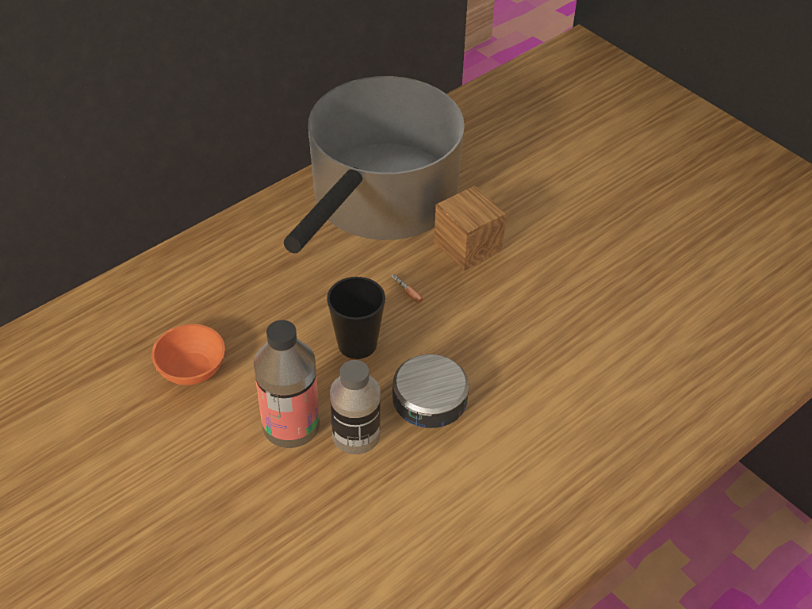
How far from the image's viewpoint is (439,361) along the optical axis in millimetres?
1243

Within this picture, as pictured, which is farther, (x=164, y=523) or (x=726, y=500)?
(x=726, y=500)

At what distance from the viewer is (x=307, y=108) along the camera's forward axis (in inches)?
73.54

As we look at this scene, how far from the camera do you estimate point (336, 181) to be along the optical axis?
54.17 inches

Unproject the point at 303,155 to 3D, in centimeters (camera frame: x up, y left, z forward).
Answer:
(26.3, 18.1, 193.1)

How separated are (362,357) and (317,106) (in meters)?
0.356

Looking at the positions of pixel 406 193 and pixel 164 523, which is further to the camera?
pixel 406 193

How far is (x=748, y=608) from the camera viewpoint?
179.7cm

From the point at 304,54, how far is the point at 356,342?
2.305 feet

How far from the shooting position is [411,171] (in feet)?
4.399

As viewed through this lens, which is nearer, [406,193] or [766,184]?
[406,193]

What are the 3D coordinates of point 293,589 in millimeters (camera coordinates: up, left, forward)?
(-283, 111, 1089)

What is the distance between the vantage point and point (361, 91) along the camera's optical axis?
147.8 cm

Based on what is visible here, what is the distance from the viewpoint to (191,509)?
3.768 feet

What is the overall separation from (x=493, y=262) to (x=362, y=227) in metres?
0.174

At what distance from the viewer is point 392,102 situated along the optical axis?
4.917 feet

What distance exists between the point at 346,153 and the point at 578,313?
0.416 meters
